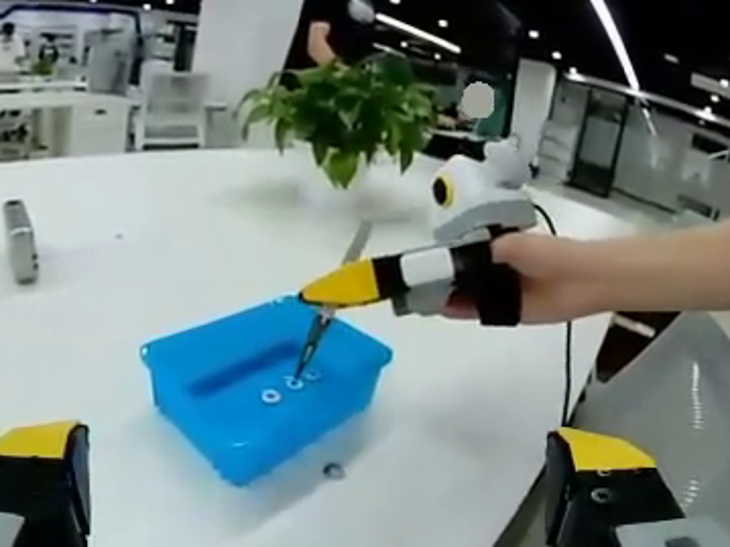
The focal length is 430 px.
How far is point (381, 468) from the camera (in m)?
0.277
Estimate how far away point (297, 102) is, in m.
0.801
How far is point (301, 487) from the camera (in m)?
0.253
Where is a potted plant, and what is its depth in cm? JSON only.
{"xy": [350, 112], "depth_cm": 72.7}
